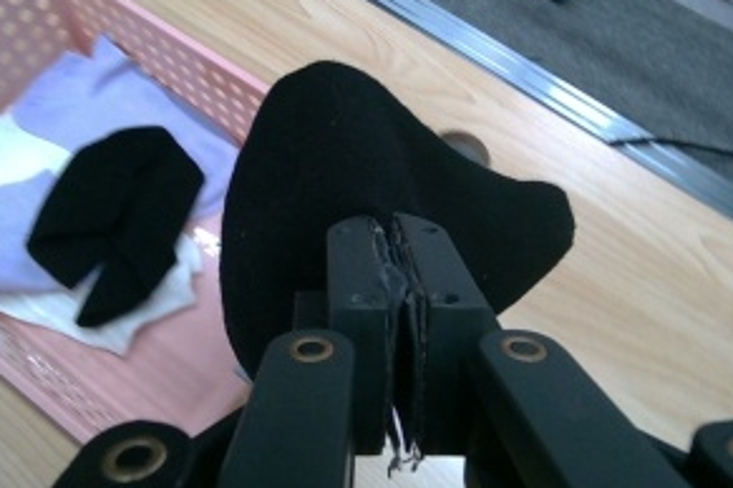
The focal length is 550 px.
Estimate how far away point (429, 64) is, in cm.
44.6
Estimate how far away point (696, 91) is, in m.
1.212
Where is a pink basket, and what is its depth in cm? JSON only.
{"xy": [39, 8], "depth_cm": 38.3}
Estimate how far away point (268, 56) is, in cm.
44.1
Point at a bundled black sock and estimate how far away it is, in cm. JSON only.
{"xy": [114, 212], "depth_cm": 35.1}
